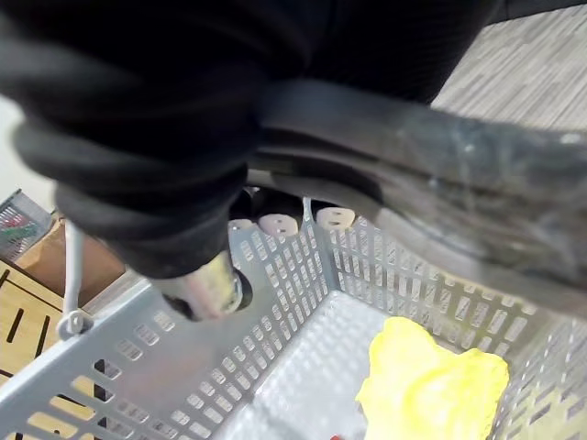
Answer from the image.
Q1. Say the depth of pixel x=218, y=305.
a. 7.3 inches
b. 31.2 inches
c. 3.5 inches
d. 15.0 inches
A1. c

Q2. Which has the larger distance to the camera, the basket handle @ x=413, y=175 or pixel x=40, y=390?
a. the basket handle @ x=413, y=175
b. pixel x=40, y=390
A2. b

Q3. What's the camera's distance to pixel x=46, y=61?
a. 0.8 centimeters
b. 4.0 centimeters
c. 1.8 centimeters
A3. b

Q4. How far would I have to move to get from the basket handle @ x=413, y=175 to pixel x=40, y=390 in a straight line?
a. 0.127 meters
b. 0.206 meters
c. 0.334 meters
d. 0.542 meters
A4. b

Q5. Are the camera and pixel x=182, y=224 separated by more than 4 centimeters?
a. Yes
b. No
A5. a

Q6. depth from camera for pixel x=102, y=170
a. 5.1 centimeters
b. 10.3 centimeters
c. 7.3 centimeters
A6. a

